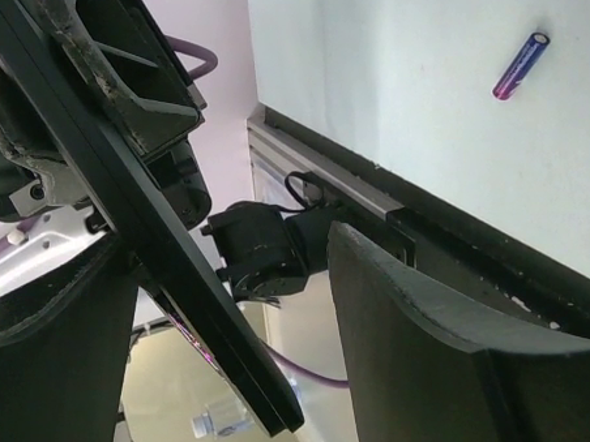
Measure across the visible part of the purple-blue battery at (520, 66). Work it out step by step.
Actual size ≈ 4.3 cm
Opposite edges: (497, 99), (543, 34)
Apparent size = √((543 - 497)² + (99 - 34)²) = 80 px
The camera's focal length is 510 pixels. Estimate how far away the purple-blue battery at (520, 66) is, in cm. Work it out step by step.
Depth = focal length · actual size / apparent size = 510 · 4.3 / 80 = 27.4 cm
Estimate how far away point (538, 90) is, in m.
0.28
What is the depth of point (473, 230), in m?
0.37
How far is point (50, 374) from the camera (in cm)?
7.6
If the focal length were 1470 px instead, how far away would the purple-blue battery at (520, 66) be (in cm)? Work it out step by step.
Depth = focal length · actual size / apparent size = 1470 · 4.3 / 80 = 79.0 cm
